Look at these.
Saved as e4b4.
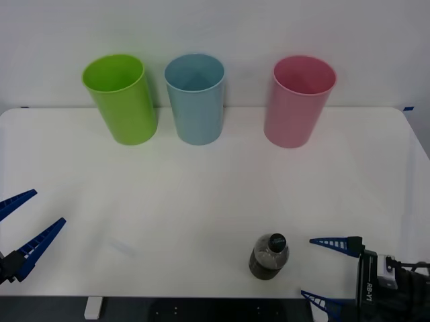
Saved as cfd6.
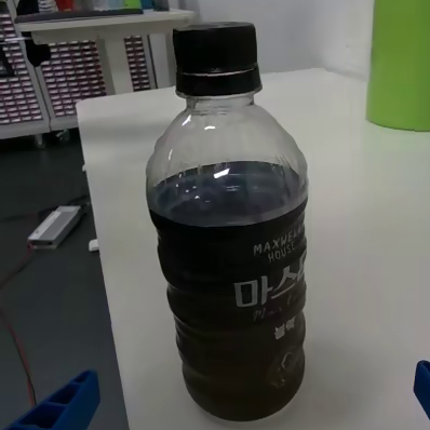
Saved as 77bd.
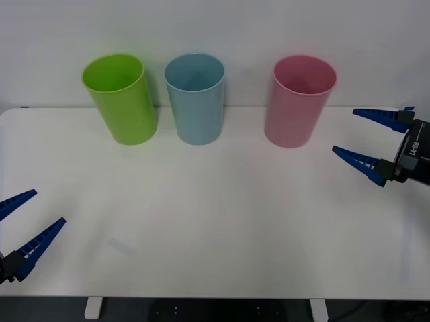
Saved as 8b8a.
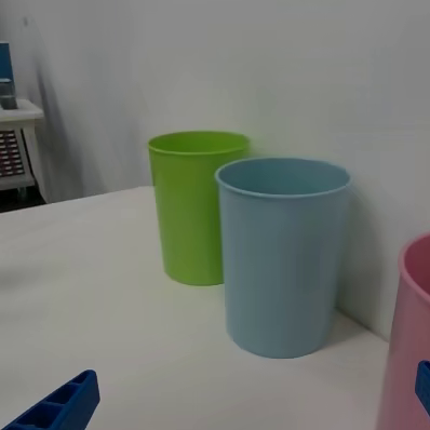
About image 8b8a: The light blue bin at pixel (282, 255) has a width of 5.8 inches.
